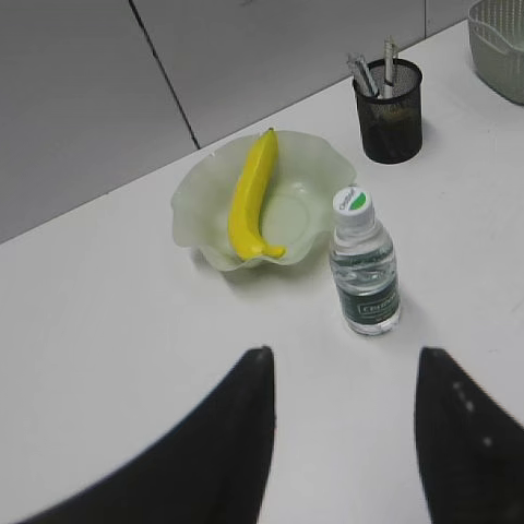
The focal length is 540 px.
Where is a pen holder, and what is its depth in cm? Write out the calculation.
Position in the image: (390, 120)
Endpoints: (358, 111), (420, 111)
Size in the image = 420 - 358 = 62 px
True size ~ 7.5 cm
Depth = focal length * true size / size in the image = 540 * 7.5 / 62 = 65.3 cm
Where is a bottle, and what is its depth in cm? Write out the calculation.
Position in the image: (364, 261)
Endpoints: (330, 267), (394, 254)
Size in the image = sqrt((394 - 330)**2 + (267 - 254)**2) = 65 px
True size ~ 5.6 cm
Depth = focal length * true size / size in the image = 540 * 5.6 / 65 = 46.5 cm
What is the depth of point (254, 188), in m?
0.646
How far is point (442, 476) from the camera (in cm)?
9.4
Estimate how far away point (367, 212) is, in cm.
42.2
